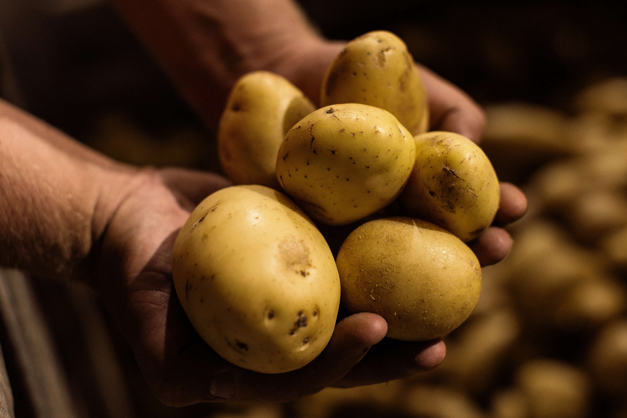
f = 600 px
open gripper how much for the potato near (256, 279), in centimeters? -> Probably around 7.9 cm.
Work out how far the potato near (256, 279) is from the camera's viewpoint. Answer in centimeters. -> Roughly 29.5 cm.
